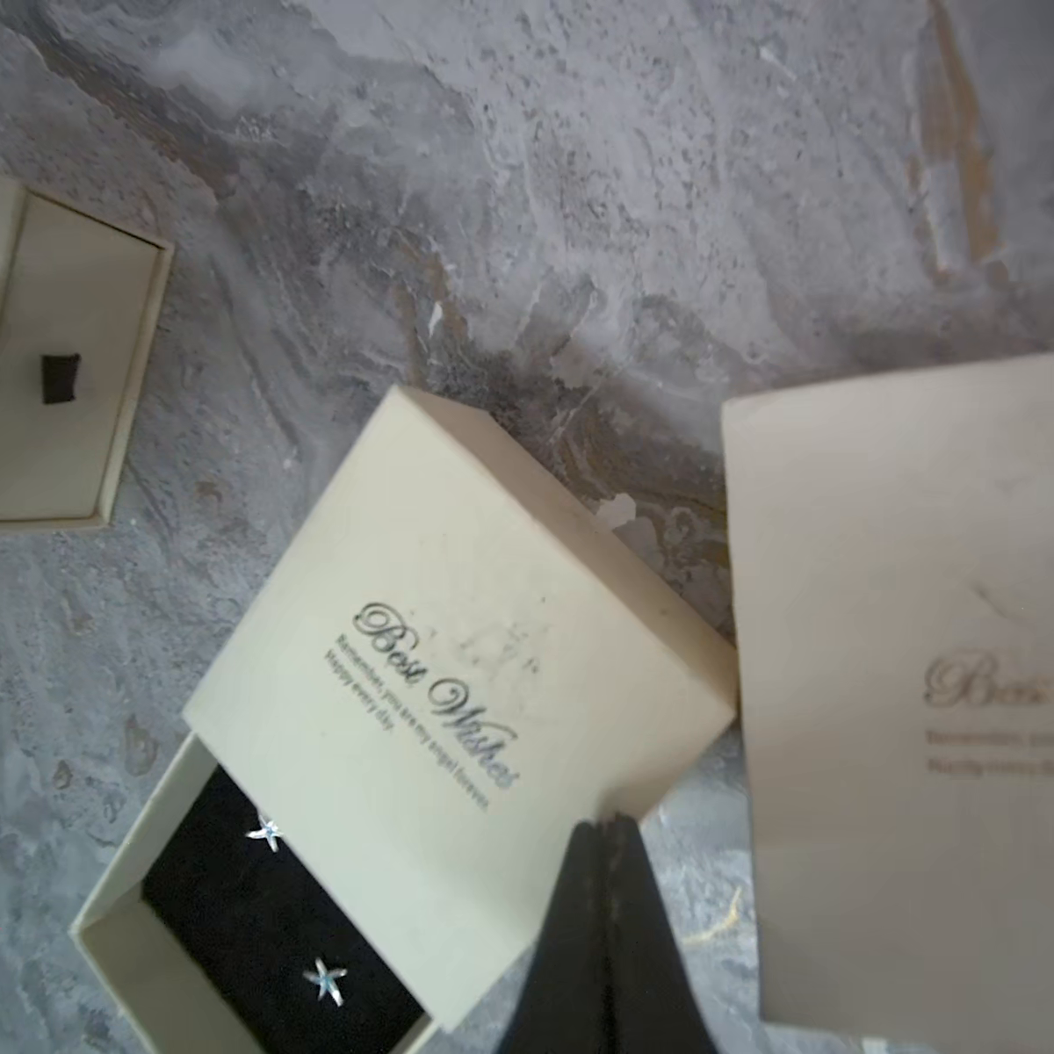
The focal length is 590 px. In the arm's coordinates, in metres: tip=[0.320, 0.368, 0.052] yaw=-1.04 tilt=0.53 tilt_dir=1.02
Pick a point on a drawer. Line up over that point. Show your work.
Drawer: at (133, 856)
Spot straight below the gripper: (658, 764)
Gap right in the picture ≈ -0.140 m
Gap up in the picture ≈ -0.035 m
Picture right, in the arm's axes = (cos(yaw), sin(yaw)) = (cos(-1.04), sin(-1.04)) = (0.506, -0.862)
Picture up, in the arm's axes = (-sin(yaw), cos(yaw)) = (0.862, 0.506)
Move = gap right * picture right + gap up * picture up = -0.140 * (0.506, -0.862) + (-0.035) * (0.862, 0.506) = (-0.101, 0.103) m
Goal = tip + move = (0.320, 0.368) + (-0.101, 0.103) = (0.219, 0.471) m
Distance to move = sqrt((-0.101)^2 + 0.103^2) = 0.144 m
Lined up already (within 0.02 m)? 0.144 >= 0.02, so no
